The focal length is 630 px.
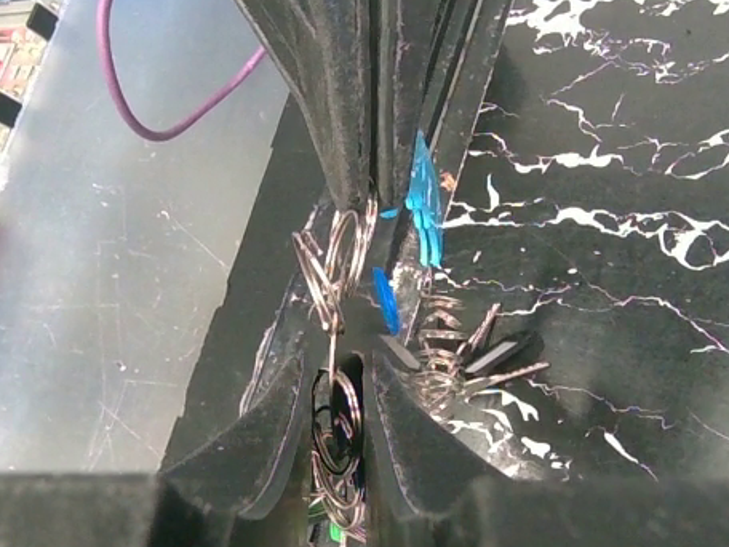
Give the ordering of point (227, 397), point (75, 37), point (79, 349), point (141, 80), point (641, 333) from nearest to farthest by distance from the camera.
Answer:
point (641, 333) → point (227, 397) → point (79, 349) → point (141, 80) → point (75, 37)

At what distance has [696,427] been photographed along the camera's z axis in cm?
28.6

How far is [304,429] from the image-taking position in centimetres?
9.8

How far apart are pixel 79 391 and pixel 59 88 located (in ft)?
1.12

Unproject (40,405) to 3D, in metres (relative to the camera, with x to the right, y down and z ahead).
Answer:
(-0.270, 0.110, 0.509)

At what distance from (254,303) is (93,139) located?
0.28m

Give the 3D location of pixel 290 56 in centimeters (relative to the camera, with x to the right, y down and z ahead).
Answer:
(-1.7, -5.0, 14.6)

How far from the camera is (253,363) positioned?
416 millimetres

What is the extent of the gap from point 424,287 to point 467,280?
2.5 cm

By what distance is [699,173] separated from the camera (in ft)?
1.05

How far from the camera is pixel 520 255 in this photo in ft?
1.15

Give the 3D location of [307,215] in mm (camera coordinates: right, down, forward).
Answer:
(-39, -40, 433)

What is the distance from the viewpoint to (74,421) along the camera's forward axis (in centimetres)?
48.4

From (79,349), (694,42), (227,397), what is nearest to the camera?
(694,42)

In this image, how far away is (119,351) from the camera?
48.2cm

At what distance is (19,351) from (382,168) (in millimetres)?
524

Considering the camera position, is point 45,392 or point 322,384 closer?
point 322,384

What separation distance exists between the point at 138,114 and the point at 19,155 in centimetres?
17.9

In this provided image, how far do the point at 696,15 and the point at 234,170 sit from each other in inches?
12.50

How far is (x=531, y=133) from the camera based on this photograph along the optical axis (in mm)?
370

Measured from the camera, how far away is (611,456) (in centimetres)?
29.8

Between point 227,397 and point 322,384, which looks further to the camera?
point 227,397

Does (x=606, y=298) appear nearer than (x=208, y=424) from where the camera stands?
Yes
